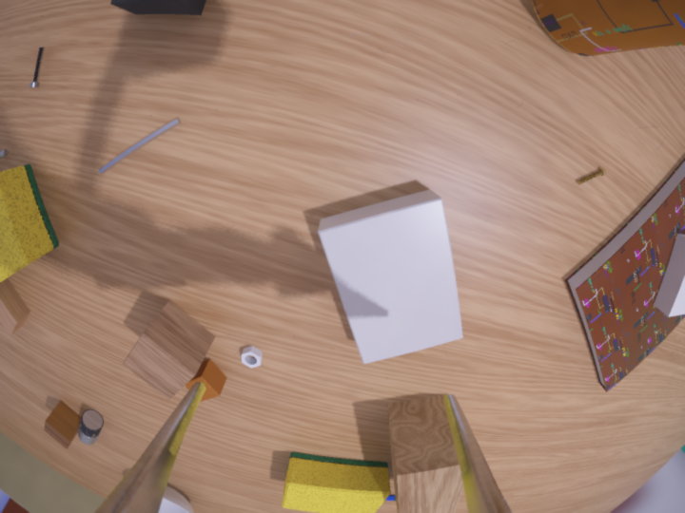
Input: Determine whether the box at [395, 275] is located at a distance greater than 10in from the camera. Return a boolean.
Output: False
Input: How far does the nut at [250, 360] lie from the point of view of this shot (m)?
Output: 0.210m
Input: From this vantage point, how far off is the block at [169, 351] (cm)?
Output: 16.6cm
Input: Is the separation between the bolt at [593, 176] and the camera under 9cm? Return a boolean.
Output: False
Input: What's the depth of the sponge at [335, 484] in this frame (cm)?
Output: 23.1cm
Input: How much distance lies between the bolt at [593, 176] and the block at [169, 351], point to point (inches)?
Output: 11.0in
